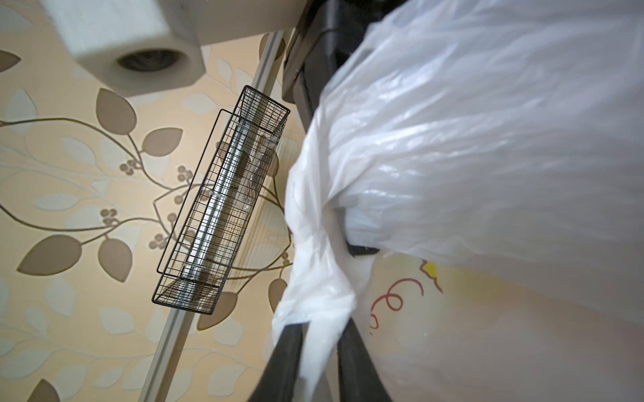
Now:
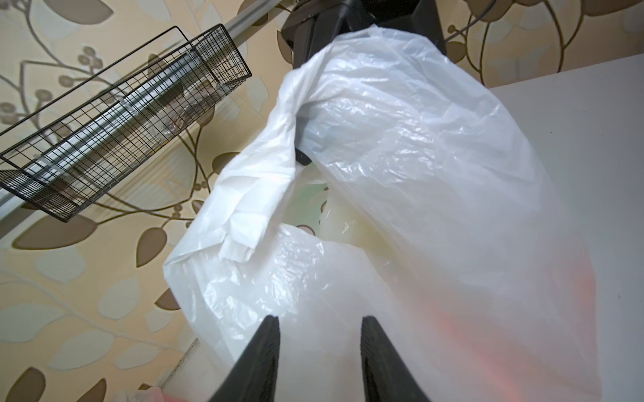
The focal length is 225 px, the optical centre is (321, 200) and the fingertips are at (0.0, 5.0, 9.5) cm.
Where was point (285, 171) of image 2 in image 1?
[339, 303]
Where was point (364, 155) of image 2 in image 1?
[462, 223]
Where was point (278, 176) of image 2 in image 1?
[333, 311]
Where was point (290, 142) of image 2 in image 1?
[333, 265]
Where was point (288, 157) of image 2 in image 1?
[336, 288]
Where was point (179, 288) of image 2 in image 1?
out of view
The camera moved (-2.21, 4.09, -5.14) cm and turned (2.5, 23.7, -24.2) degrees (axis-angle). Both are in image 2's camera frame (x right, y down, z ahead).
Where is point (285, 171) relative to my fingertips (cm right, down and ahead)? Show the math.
Same point in image 1: (339, 303)
Lens distortion: small
With the camera's turn undone = (339, 303) rotated by (-2.5, -23.7, 24.2) degrees = (192, 303)
Parallax in y = 303 - 171 = 132 px
Pixels from centre = 303 - 200 = 103 px
Depth = (focal length * move down - pixels from centre * move ahead) / parallax = (225 * 4.09 - 103 * (-5.14)) / 132 = (920.25 - (-529.42)) / 132 = 1449.67 / 132 = 11.0 cm
Right of the camera = (x - centre x) * depth / focal length = (285 - 321) * 11.0 / 225 = -1.8 cm
Down from the camera = (y - centre y) * depth / focal length = (171 - 200) * 11.0 / 225 = -1.4 cm
From the fingertips = (right, down, depth) - fingertips = (-1.8, -1.4, 11.0) - (0.0, 5.0, 9.5) = (-1.8, -6.4, 1.5) cm
Would closing now pinch that exact spot? no
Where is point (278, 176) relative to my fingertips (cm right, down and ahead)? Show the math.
Same point in image 1: (333, 311)
Lens distortion: small
With the camera's turn undone = (333, 311) rotated by (-2.5, -23.7, 24.2) degrees = (180, 310)
Parallax in y = 310 - 176 = 134 px
Pixels from centre = 310 - 200 = 110 px
Depth = (focal length * move down - pixels from centre * move ahead) / parallax = (225 * 4.09 - 110 * (-5.14)) / 134 = (920.25 - (-565.4)) / 134 = 1485.65 / 134 = 11.1 cm
Right of the camera = (x - centre x) * depth / focal length = (278 - 321) * 11.1 / 225 = -2.1 cm
Down from the camera = (y - centre y) * depth / focal length = (176 - 200) * 11.1 / 225 = -1.2 cm
From the fingertips = (right, down, depth) - fingertips = (-2.1, -1.2, 11.1) - (0.0, 5.0, 9.5) = (-2.1, -6.2, 1.6) cm
Would closing now pinch that exact spot? no
